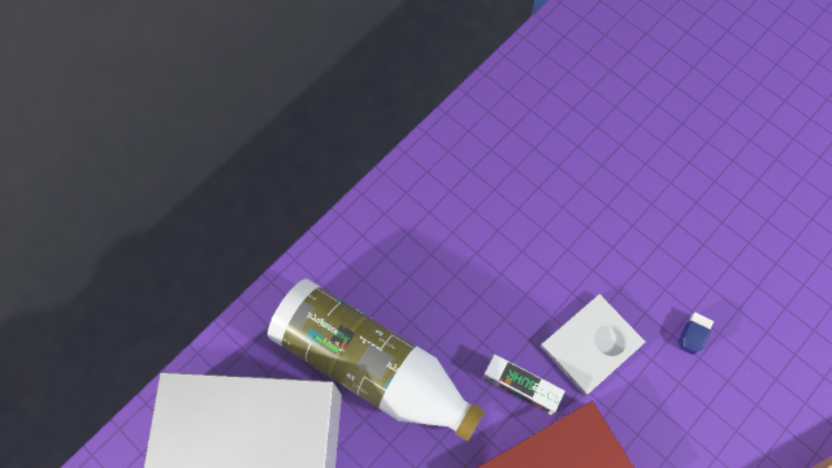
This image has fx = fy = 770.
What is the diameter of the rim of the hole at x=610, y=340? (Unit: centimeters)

~3 centimetres

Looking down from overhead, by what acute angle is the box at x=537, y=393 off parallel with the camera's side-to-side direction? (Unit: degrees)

~28°

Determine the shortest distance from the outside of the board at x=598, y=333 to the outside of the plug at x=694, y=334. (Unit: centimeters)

~3 centimetres

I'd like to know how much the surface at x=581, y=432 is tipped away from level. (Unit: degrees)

~0°

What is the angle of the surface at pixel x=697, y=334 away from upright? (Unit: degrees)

~90°

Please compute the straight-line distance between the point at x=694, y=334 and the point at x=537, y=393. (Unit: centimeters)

~16 centimetres

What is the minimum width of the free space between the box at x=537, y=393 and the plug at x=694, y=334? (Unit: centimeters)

~12 centimetres

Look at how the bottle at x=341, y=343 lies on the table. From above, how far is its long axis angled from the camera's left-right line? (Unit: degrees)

~32°

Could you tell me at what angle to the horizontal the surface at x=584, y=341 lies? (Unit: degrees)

~0°

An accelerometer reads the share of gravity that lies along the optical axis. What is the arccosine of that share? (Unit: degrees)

~20°

